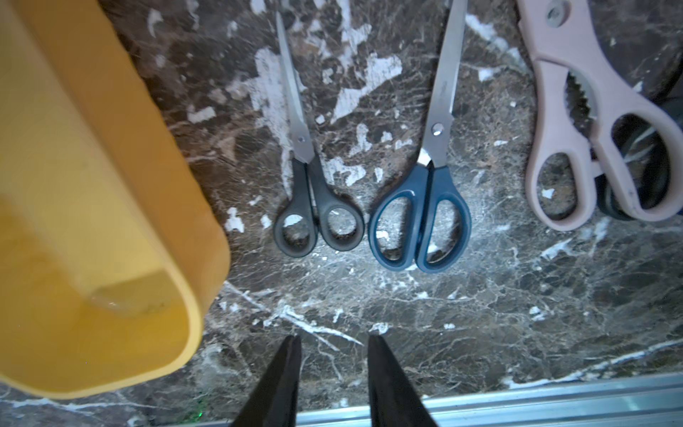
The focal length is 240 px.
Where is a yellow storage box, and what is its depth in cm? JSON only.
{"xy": [115, 252], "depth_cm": 19.3}
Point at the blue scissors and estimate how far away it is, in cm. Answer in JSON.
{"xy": [428, 187], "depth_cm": 15.4}
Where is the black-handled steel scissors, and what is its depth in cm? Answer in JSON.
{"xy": [307, 168], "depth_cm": 15.7}
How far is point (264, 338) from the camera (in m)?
0.215
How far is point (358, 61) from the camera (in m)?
0.139
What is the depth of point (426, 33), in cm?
13.2
